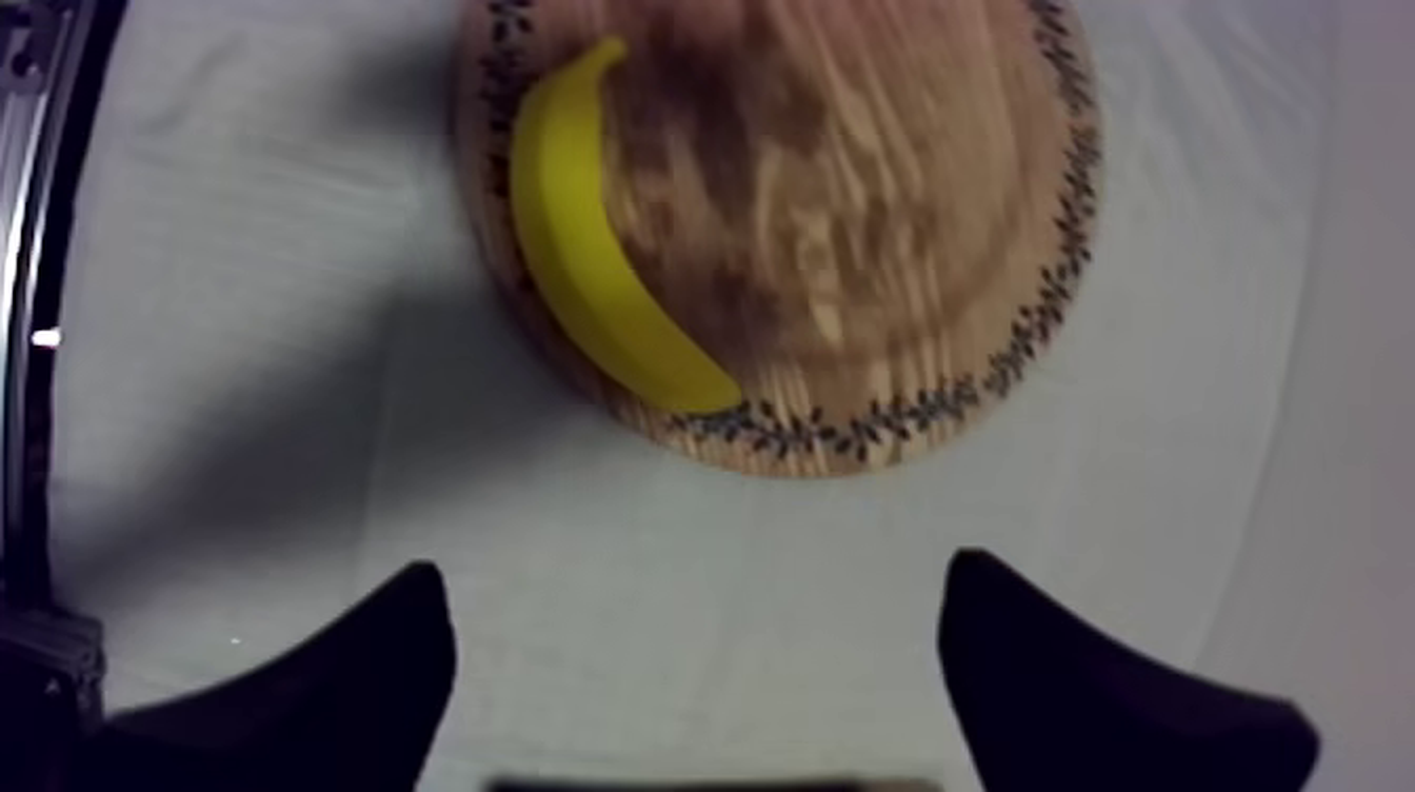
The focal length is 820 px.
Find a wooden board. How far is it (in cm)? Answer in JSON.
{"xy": [885, 213], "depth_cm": 34.1}
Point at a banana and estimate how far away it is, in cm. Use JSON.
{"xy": [592, 255], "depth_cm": 26.7}
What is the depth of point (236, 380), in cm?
27.0
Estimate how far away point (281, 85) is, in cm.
25.3
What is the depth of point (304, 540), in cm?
29.1
